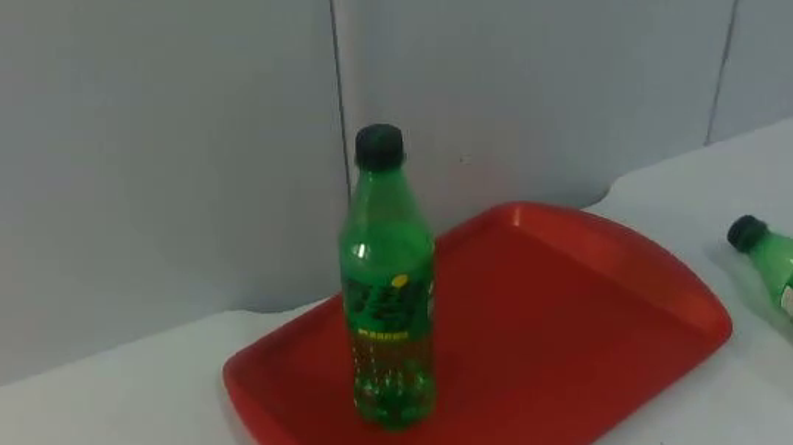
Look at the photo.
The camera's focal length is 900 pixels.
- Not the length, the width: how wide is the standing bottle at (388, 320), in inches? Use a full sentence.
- The breadth of the standing bottle at (388, 320) is about 2.4 in.
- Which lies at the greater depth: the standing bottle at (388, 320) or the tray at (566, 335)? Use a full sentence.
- Between the standing bottle at (388, 320) and the tray at (566, 335), the object deeper in the scene is the tray.
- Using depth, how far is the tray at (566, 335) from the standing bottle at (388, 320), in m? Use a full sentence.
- The distance separating the tray at (566, 335) and the standing bottle at (388, 320) is roughly 0.217 m.
